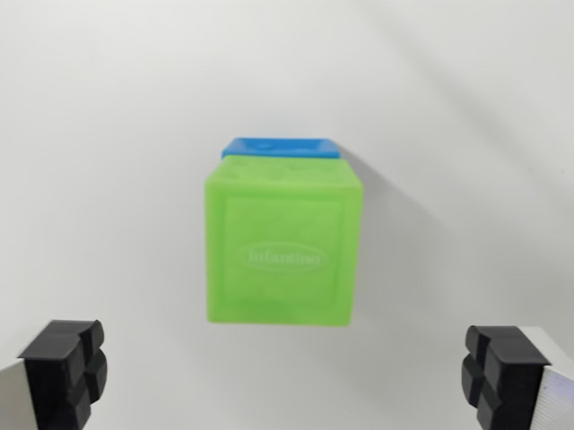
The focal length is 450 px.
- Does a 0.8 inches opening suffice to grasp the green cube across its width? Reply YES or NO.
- NO
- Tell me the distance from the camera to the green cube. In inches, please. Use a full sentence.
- From the viewpoint of this photo, the green cube is 6.0 inches away.
